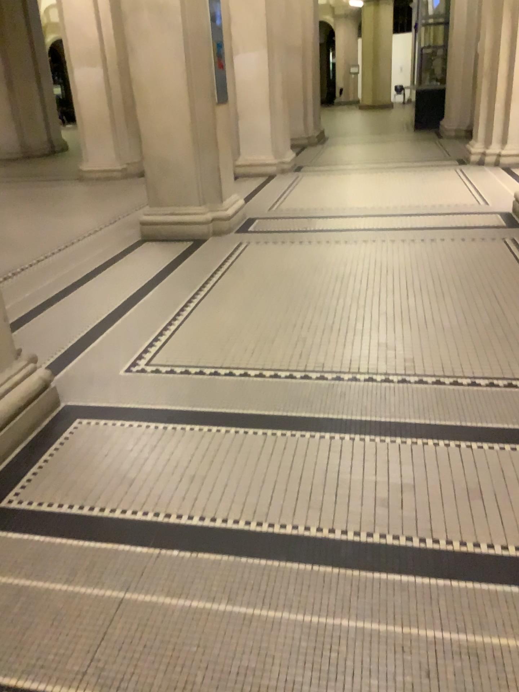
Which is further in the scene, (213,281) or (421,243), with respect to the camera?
(421,243)

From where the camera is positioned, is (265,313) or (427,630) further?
(265,313)

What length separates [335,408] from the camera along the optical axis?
2.54 metres

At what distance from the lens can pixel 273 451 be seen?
228 cm

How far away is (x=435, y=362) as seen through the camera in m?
2.90

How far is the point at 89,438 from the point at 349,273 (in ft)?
8.06

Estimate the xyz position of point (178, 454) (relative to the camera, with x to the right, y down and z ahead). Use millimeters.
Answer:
(-317, 459, 2297)

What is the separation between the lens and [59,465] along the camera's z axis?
7.43ft

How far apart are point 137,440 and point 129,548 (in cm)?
63

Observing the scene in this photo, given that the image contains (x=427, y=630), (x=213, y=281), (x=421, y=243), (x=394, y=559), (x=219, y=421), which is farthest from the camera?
(x=421, y=243)

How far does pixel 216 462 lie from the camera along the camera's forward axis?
223cm

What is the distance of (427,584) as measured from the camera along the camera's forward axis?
1.64m

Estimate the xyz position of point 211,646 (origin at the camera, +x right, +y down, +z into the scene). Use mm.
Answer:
(-122, 789, 1487)

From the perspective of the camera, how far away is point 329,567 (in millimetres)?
1717

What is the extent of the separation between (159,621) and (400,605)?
0.65 m

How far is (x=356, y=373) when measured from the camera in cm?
283

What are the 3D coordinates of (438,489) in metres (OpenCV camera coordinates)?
(0.62, 0.52, 2.00)

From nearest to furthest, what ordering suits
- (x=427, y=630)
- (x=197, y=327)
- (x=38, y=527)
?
(x=427, y=630)
(x=38, y=527)
(x=197, y=327)

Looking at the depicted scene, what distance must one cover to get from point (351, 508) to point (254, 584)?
17.4 inches

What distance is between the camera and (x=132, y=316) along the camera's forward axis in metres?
3.71

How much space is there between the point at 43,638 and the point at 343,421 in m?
1.36

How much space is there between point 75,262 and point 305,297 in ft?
7.25

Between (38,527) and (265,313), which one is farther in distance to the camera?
(265,313)
